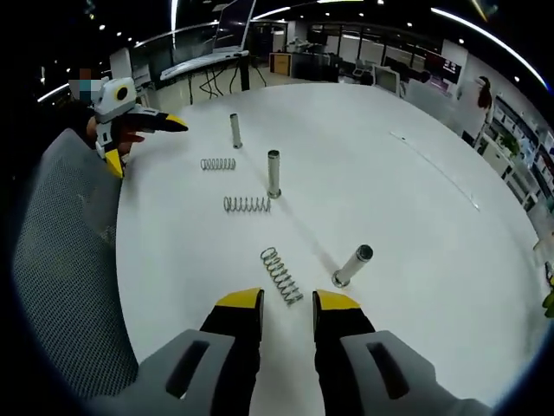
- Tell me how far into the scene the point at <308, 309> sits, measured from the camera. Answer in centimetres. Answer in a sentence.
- The range from the camera to the point at <308, 309> is 13.8 cm.
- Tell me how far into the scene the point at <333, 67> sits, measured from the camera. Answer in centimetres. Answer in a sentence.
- The range from the camera to the point at <333, 67> is 379.5 cm.
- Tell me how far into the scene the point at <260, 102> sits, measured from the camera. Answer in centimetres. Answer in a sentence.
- The range from the camera to the point at <260, 102> is 43.5 cm.
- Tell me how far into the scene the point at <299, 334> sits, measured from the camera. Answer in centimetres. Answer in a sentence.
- The range from the camera to the point at <299, 334> is 12.4 cm.
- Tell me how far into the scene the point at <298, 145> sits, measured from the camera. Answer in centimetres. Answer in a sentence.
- The range from the camera to the point at <298, 145> is 29.1 cm.
